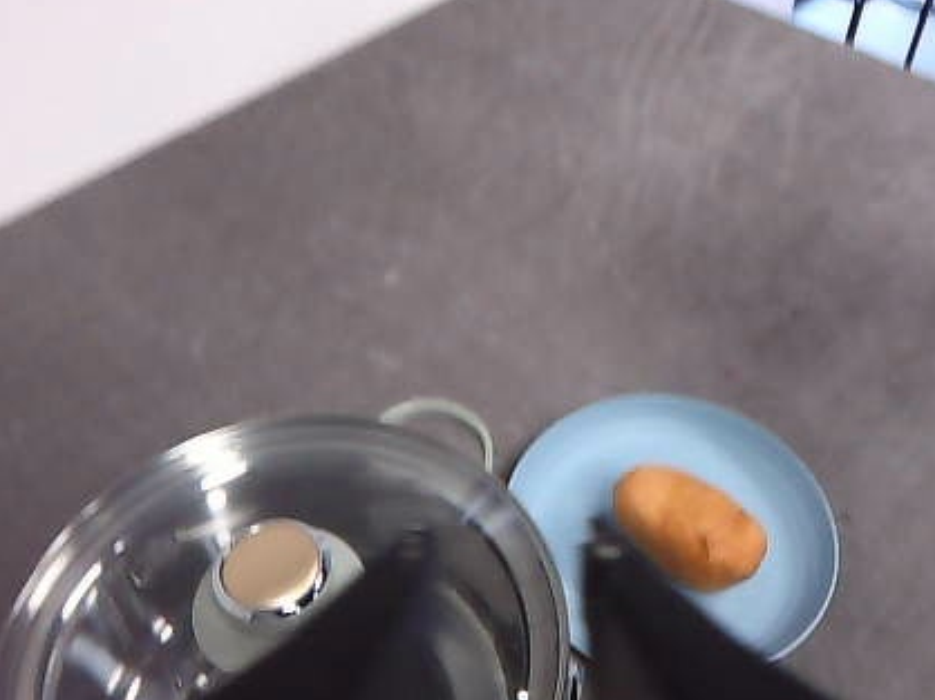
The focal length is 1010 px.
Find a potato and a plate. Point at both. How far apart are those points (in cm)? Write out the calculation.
Potato: pixel (699, 535), depth: about 57.5 cm
Plate: pixel (564, 479), depth: about 65.7 cm
Difference across the image: about 7.4 cm
Depth difference = 65.7 - 57.5 = 8.2 cm
Straight-line distance = sqrt(difference across the image^2 + depth difference^2) = sqrt(7.4^2 + 8.2^2) = 11.0 cm
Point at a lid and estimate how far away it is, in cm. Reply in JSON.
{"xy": [117, 620], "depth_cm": 46.9}
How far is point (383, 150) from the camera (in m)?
0.906
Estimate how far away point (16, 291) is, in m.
0.783
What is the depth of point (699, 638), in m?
0.096
